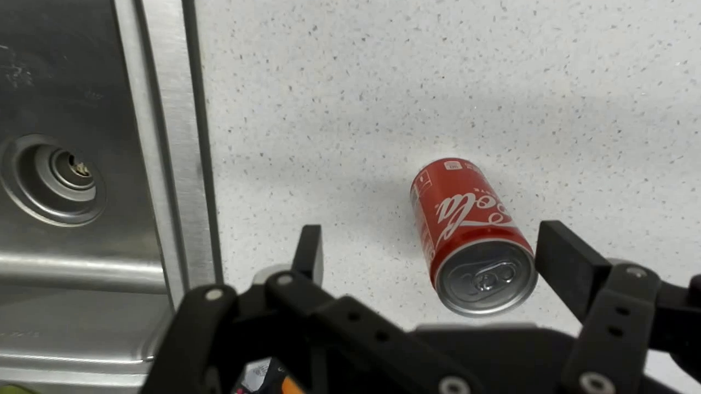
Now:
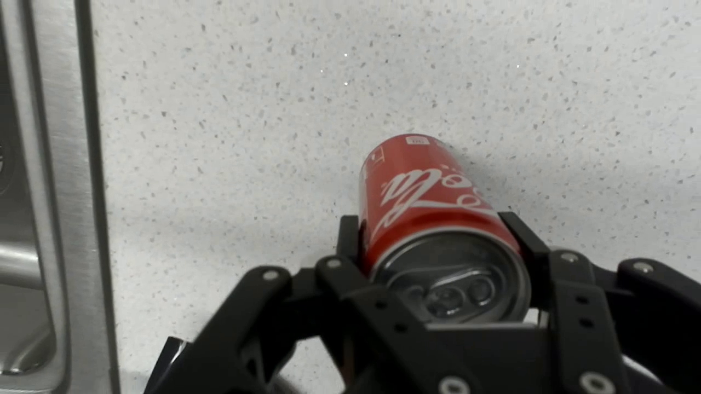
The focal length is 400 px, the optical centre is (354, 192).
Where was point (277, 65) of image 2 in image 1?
[348, 109]
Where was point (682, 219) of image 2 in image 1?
[675, 190]
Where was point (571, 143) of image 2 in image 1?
[583, 142]
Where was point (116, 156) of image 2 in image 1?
[225, 189]
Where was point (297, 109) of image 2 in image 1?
[365, 140]
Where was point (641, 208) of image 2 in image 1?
[641, 185]
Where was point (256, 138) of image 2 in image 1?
[334, 164]
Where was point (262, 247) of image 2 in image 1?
[342, 245]
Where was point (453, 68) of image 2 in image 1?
[487, 96]
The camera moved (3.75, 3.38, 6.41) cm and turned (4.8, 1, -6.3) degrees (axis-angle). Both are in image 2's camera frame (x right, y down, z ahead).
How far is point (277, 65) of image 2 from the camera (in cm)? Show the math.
Match in image 1: (348, 109)
Lens distortion: small
Corrected for the turn = (348, 109) rotated by (-4.8, -1, 6.3) degrees = (348, 143)
Shift in y = 143 - 65 = 78 px
Pixels from centre = 143 - 192 = -49 px
Depth = (focal length * move down - pixels from centre * move ahead) / shift = (400 * 3.38 - (-49) * 6.41) / 78 = (1352 - (-314.09)) / 78 = 1666.09 / 78 = 21.4 cm
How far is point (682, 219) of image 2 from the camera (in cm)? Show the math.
Match in image 1: (675, 190)
Lens distortion: small
Corrected for the turn = (675, 190) rotated by (-4.8, -1, 6.3) degrees = (662, 258)
Shift in y = 258 - 219 = 39 px
Pixels from centre = 258 - 192 = 66 px
Depth = (focal length * move down - pixels from centre * move ahead) / shift = (400 * 3.38 - 66 * 6.41) / 39 = (1352 - 423.06) / 39 = 928.94 / 39 = 23.8 cm
